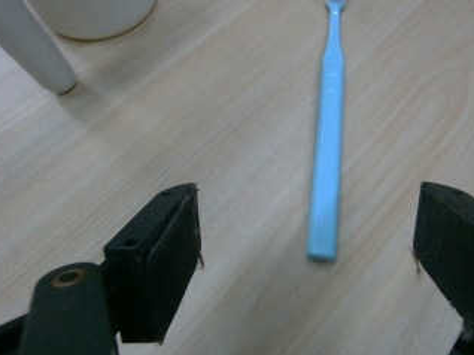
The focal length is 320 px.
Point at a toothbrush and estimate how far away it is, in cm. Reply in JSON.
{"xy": [327, 140], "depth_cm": 15.8}
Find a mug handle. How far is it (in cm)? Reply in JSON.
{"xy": [24, 45], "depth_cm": 13.9}
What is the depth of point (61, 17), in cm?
16.9
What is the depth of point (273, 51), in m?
0.19
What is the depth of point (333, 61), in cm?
18.0
